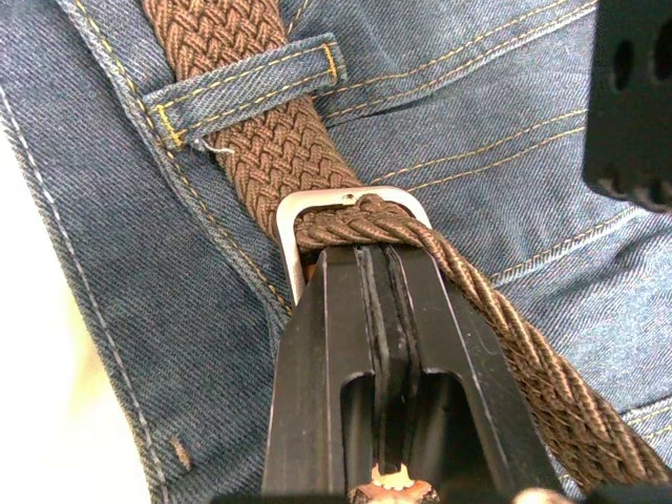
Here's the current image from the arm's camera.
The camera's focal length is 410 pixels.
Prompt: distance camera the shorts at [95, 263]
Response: 10 cm

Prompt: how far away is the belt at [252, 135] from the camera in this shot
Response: 10 cm

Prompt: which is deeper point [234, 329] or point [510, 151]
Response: point [510, 151]

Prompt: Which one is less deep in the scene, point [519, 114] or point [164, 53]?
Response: point [164, 53]

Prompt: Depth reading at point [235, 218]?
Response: 10 cm

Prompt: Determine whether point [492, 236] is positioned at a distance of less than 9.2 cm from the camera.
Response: no

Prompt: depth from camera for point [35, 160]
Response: 10 cm

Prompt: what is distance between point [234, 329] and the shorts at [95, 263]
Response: 4 cm

